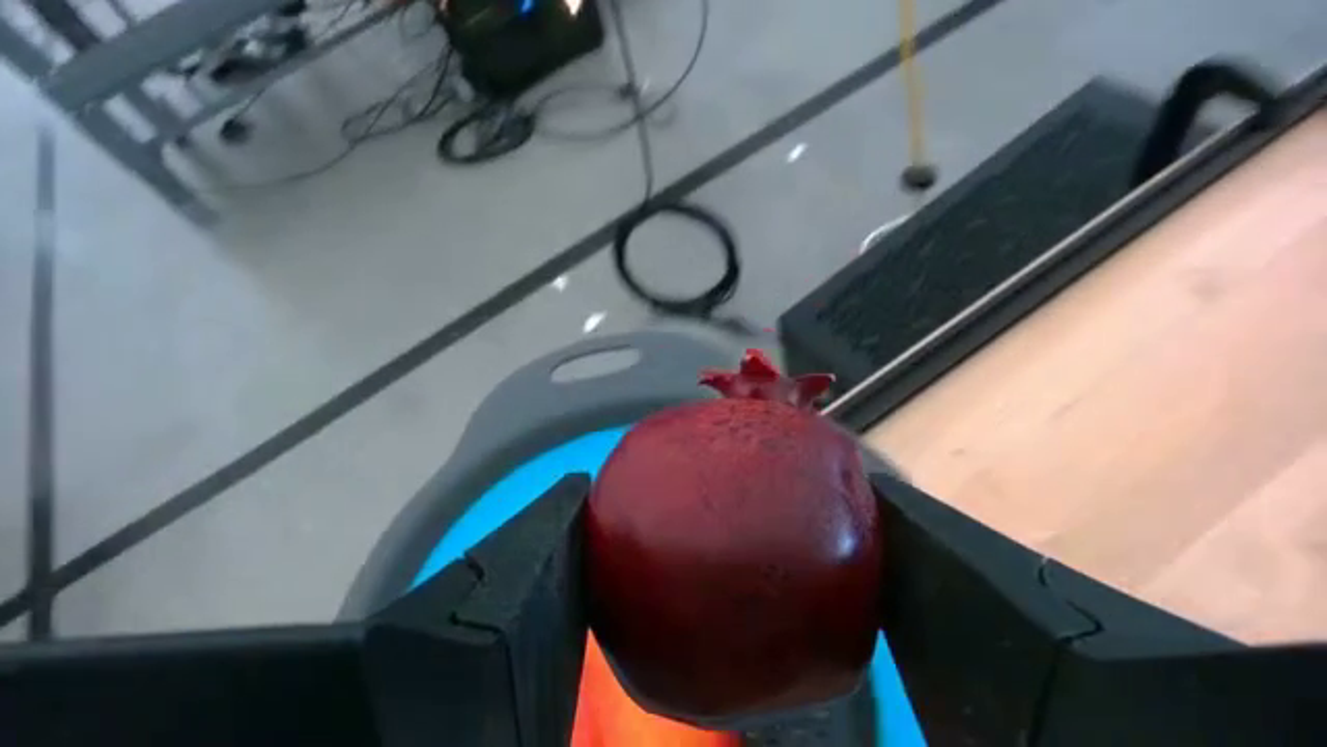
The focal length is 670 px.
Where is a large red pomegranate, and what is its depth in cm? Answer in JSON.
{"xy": [735, 552], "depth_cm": 7.9}
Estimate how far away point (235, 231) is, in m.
2.216
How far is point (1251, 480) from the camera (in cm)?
37.5
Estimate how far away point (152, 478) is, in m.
1.713
